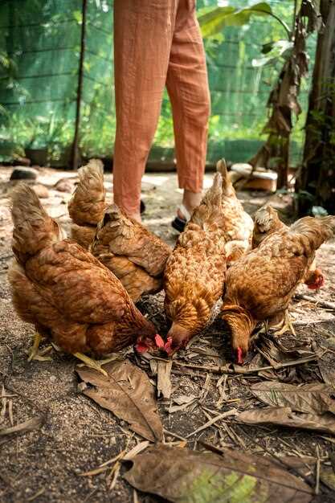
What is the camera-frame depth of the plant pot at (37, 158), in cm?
693.8
